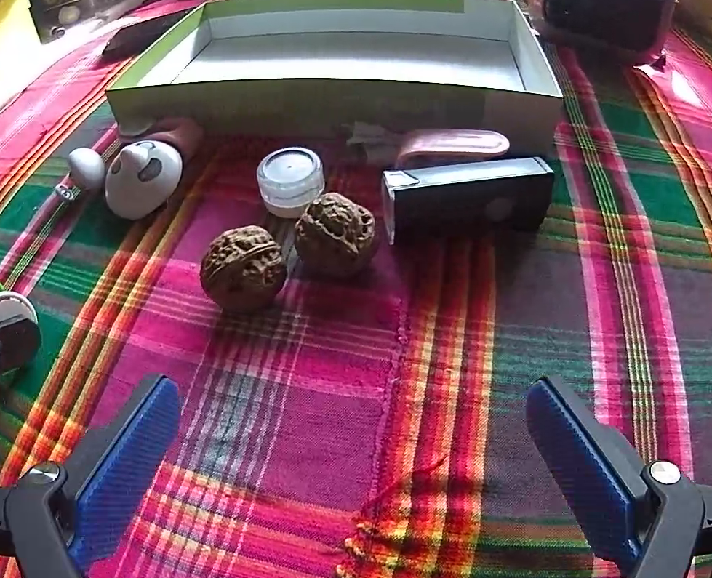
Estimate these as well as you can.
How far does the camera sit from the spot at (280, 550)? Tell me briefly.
About 0.107 m.
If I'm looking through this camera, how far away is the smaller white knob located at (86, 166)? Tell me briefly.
Roughly 0.186 m.
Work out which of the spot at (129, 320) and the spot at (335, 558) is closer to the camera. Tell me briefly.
Going with the spot at (335, 558).
